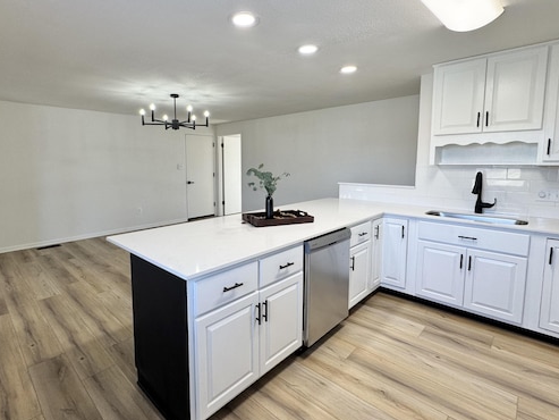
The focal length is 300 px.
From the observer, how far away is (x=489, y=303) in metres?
2.63

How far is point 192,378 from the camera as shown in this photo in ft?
4.73

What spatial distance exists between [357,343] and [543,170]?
2190mm

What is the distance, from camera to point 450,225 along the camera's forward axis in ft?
8.87

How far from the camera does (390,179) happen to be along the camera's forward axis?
4.47 m

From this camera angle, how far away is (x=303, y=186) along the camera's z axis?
5.47 m

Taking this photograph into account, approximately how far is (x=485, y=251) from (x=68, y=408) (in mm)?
3071

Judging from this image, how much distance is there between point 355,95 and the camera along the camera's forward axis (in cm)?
407

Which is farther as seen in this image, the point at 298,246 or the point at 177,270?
the point at 298,246

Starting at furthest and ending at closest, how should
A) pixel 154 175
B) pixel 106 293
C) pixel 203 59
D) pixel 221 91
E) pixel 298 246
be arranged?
pixel 154 175 > pixel 221 91 > pixel 106 293 > pixel 203 59 > pixel 298 246

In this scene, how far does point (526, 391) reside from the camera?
2011 mm

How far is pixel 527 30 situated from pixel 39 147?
18.8 feet

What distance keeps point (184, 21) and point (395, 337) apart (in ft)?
8.93

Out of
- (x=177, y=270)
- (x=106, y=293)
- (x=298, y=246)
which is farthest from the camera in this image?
(x=106, y=293)

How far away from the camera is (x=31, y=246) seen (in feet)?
13.9

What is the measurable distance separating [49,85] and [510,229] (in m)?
4.61

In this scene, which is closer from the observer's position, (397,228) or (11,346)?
(11,346)

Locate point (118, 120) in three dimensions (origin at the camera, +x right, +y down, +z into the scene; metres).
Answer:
(-2.92, -1.61, 4.97)

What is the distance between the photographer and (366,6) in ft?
5.53

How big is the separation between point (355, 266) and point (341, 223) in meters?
0.46

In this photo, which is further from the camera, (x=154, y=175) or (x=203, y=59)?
(x=154, y=175)

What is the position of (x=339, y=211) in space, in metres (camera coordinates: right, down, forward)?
(0.56, 0.00, 2.98)

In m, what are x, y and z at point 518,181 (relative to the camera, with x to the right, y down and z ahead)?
(2.12, -0.28, 2.91)
